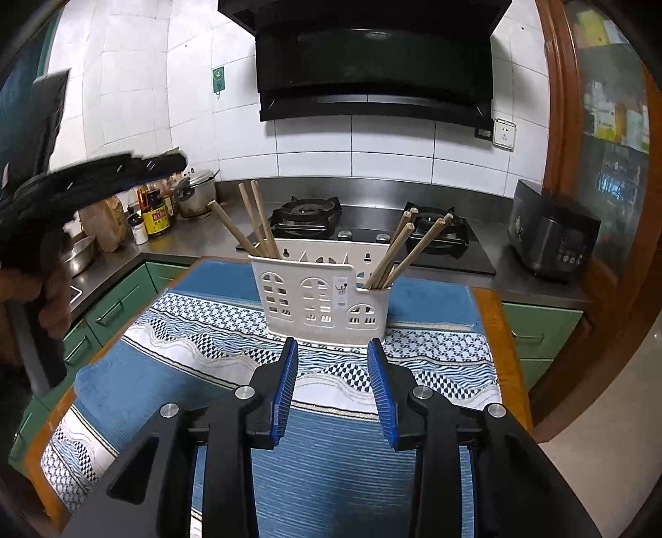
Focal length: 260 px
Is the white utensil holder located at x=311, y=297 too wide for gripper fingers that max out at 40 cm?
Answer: no
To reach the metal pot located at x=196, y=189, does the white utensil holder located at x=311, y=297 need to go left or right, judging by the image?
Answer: left
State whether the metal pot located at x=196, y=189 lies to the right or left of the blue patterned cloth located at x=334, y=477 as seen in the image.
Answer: left
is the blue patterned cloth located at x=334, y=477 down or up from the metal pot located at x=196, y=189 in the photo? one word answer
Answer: down
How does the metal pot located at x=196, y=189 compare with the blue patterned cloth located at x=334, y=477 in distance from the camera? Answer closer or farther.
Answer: farther
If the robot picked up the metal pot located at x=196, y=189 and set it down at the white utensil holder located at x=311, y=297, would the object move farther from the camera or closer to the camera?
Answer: closer
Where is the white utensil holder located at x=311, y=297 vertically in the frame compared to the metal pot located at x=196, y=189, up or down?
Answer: down
